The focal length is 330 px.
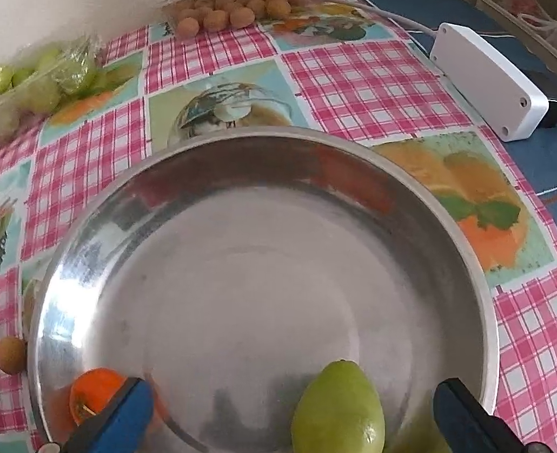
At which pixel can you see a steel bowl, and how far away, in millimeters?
(239, 174), 192 millimeters

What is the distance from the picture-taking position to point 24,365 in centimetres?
15.5

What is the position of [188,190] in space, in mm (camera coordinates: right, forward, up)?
(-53, 192, 22)

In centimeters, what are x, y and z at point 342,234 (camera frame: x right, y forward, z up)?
(3.4, 17.8, -0.4)

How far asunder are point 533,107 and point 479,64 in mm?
58

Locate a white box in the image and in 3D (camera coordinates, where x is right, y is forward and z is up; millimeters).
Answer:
(490, 79), at (159, 201, 123)

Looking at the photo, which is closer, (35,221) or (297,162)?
(297,162)

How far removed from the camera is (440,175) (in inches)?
7.74

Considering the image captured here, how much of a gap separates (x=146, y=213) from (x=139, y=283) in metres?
0.041

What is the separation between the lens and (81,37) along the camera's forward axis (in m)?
0.263

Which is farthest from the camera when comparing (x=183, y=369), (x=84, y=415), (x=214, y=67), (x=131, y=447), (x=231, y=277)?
(x=214, y=67)

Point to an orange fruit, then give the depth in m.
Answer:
[93, 395], 0.121 m

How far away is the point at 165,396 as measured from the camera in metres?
0.146

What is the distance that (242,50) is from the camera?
280 mm

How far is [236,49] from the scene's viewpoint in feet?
0.925

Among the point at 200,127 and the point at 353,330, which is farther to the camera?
the point at 200,127

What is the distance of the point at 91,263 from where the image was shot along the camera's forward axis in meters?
0.170

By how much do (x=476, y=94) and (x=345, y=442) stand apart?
26.4 centimetres

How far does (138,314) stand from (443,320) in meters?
0.161

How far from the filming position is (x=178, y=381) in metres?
0.150

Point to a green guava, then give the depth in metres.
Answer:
(339, 431), 0.105 metres
